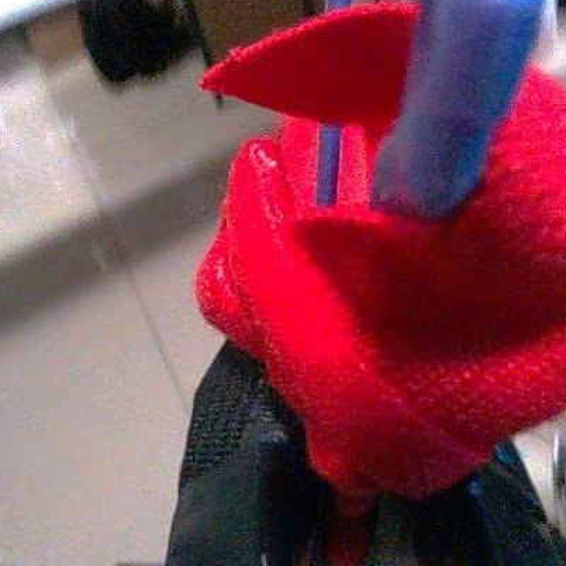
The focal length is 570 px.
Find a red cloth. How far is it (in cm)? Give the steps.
Pixel: (417, 341)
Edge pixels: (274, 34), (552, 415)
Span in pixels = √((552 - 274)² + (415 - 34)²) = 472 px
True span ≈ 4.8 cm
Distance = focal length · true span / span in pixels = 570 · 4.8 / 472 = 5.8 cm
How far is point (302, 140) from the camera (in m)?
0.08
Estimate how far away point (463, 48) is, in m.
0.05
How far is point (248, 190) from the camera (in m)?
0.06
